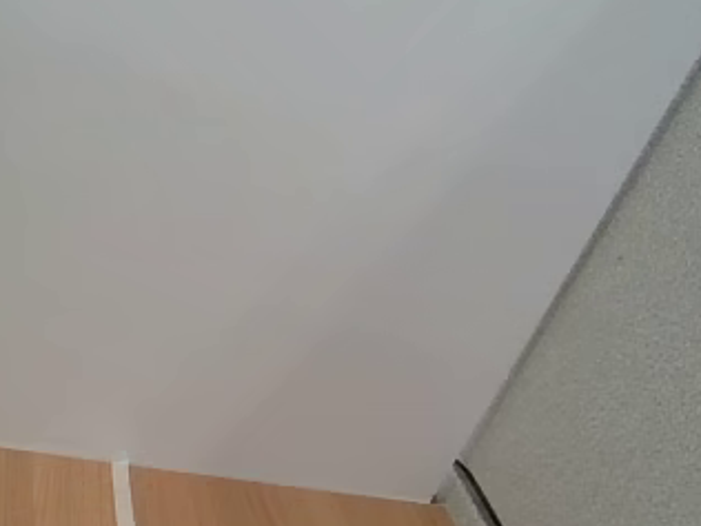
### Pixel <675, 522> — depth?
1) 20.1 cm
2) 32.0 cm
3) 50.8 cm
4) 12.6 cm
3

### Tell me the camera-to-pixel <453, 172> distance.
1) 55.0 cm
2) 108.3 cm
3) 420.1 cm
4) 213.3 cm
1

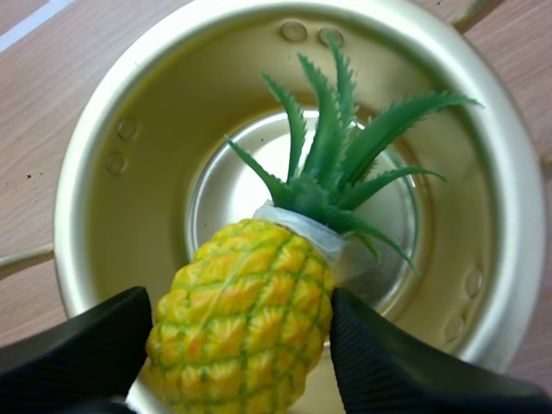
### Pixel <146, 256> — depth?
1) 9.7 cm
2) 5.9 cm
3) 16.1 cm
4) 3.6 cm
3

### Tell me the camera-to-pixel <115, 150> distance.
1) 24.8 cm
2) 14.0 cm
2

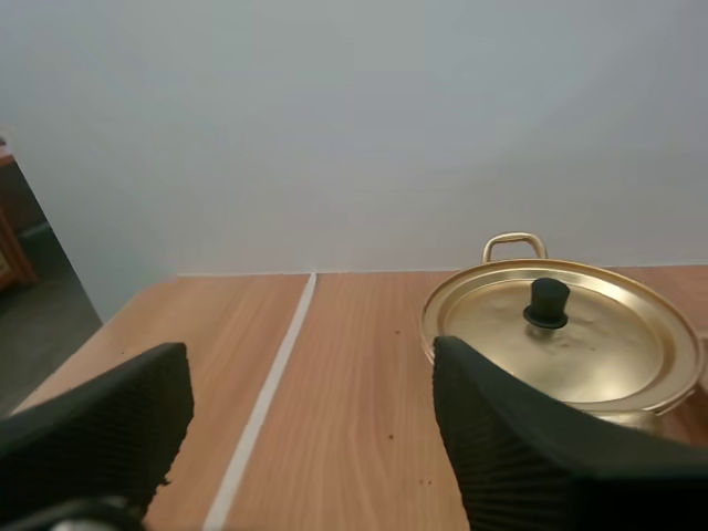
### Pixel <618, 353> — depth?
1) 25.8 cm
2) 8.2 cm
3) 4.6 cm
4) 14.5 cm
1

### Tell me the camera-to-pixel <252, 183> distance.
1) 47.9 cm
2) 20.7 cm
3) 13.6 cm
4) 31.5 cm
1

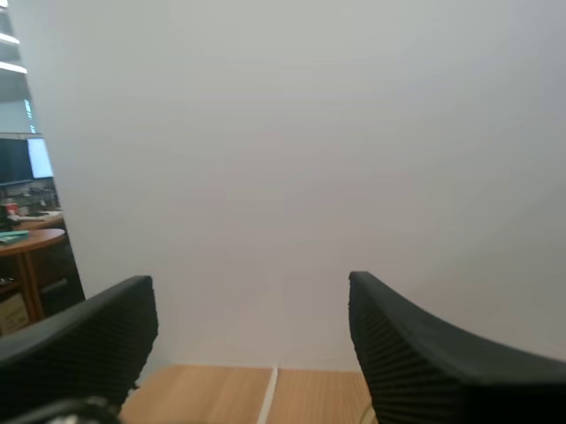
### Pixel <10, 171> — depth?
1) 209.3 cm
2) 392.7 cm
1

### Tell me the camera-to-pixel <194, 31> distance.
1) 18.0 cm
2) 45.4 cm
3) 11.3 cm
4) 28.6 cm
2

